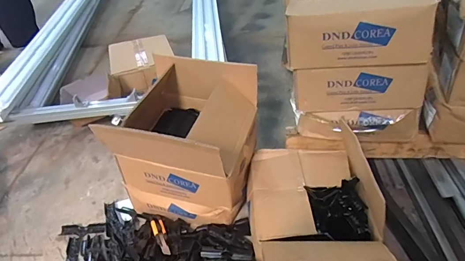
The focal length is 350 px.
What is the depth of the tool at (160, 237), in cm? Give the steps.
Opposite edges: (154, 220), (167, 255)
True size parallel to the image plane ≈ 9.8 cm
Apparent size = √((167 - 154)² + (255 - 220)²) = 37 px
Distance from the camera = focal length · true size / apparent size = 350 · 9.8 / 37 = 92.7 cm
